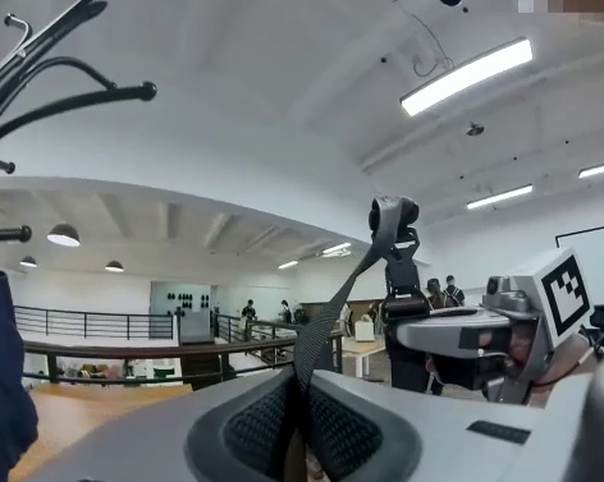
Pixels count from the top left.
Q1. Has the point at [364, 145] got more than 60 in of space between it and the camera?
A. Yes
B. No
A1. A

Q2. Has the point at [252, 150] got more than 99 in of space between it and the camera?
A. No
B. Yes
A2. A

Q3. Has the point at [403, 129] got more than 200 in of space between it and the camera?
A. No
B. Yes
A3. A

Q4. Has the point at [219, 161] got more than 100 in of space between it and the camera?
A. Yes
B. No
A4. B

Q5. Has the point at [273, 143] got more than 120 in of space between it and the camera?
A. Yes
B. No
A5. B

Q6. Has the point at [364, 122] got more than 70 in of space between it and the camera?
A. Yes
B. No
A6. A

